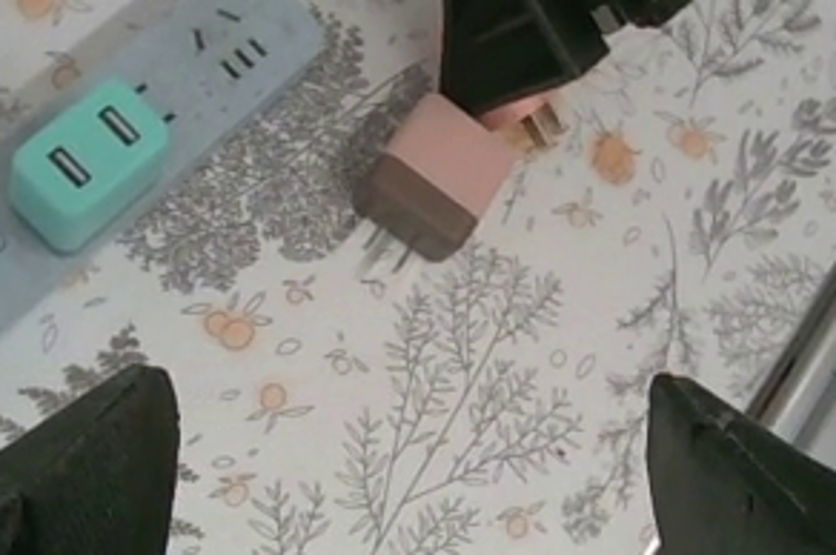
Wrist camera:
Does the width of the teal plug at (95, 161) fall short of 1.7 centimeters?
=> no
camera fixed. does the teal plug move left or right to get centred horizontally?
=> right
